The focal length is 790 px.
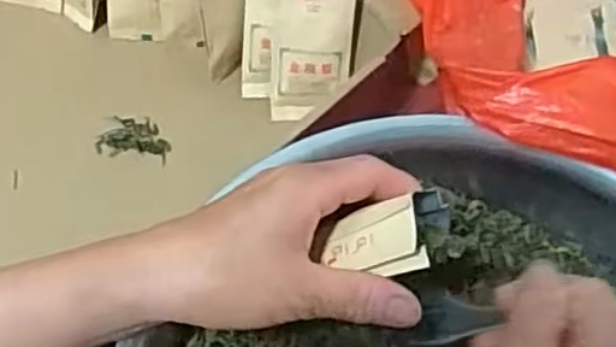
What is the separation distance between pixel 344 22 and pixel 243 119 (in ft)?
0.32

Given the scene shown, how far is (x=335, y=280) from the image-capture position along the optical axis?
345 millimetres

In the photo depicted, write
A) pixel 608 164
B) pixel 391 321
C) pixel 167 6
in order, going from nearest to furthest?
1. pixel 391 321
2. pixel 608 164
3. pixel 167 6

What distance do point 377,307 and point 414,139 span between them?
12.7 centimetres

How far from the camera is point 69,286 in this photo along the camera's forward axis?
33.2 cm

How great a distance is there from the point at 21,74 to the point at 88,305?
27.5 cm

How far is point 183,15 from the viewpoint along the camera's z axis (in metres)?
0.55

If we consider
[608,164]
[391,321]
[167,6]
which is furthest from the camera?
[167,6]

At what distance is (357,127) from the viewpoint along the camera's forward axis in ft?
1.42

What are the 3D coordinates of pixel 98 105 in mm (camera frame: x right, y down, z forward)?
(-146, -47, 539)

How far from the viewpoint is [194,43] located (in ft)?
1.88

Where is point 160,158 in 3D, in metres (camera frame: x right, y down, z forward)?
(-0.100, -0.010, 0.528)

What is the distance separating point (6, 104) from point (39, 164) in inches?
2.20

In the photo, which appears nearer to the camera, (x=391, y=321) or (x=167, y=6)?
(x=391, y=321)

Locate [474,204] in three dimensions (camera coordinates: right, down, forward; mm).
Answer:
(94, 18, 463)

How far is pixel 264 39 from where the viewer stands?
1.764 feet

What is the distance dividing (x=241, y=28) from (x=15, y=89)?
0.16 m

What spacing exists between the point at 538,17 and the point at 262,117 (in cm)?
19.6

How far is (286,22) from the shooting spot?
0.52m

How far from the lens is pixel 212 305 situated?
0.33 meters

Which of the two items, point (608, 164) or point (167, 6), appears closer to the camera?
point (608, 164)

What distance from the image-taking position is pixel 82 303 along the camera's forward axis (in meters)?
0.33
